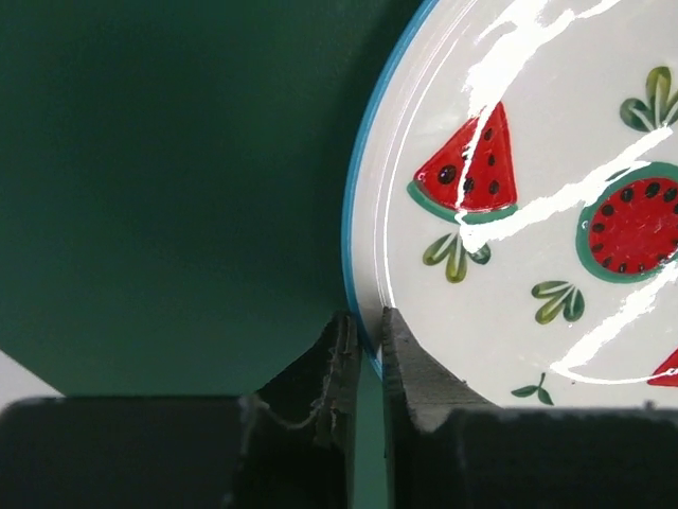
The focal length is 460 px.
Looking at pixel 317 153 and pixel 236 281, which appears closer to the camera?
pixel 317 153

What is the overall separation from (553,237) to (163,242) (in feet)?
0.42

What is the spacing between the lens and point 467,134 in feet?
0.42

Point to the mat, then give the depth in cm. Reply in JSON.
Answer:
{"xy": [134, 159], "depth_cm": 14.4}

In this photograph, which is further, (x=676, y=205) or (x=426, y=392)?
(x=676, y=205)

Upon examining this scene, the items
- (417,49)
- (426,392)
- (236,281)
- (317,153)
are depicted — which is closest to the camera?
(426,392)

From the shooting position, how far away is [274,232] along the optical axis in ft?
0.51

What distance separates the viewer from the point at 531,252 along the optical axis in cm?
14.5

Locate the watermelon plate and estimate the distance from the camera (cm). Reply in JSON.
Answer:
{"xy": [567, 127], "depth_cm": 12.8}

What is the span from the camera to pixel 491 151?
13.1cm

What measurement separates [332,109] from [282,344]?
0.09 m

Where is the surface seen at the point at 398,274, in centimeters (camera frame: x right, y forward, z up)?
(1.9, 14.7, -0.6)

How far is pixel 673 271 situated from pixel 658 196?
0.03 metres

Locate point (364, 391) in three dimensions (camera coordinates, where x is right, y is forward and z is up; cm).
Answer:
(0.6, 10.3, -3.1)

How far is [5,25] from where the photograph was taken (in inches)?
5.10

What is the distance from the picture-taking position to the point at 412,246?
143 mm

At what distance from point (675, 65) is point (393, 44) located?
7.9cm

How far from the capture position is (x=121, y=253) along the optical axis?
0.520 feet

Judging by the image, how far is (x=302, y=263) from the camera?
15.9cm
